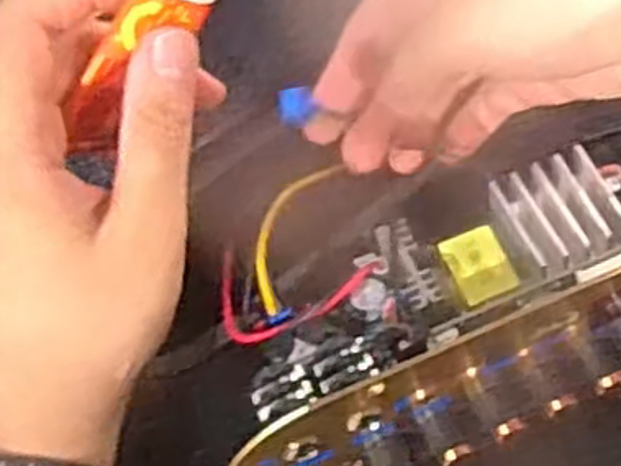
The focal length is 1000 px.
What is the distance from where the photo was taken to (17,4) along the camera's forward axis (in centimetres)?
31.2

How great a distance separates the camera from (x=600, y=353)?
323mm

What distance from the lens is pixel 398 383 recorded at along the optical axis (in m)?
0.332

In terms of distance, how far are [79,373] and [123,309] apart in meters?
0.023

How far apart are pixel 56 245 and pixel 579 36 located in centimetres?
16.7

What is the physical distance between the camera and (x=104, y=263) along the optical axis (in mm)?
319

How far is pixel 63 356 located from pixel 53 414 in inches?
0.68

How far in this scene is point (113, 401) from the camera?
0.330 meters

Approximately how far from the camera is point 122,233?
1.055ft

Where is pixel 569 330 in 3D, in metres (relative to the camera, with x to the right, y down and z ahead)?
(0.088, 0.033, 0.330)

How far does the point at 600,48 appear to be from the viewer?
297 mm

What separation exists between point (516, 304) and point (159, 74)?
132 millimetres

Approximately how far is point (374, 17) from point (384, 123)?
4.0 cm

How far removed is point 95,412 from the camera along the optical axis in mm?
326

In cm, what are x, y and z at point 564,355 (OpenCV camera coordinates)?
(8.5, 4.2, 32.9)

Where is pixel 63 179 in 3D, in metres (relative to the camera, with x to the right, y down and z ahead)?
(-0.071, -0.016, 0.317)

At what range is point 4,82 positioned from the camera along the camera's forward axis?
12.18 inches

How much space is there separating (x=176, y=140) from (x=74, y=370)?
3.00 inches
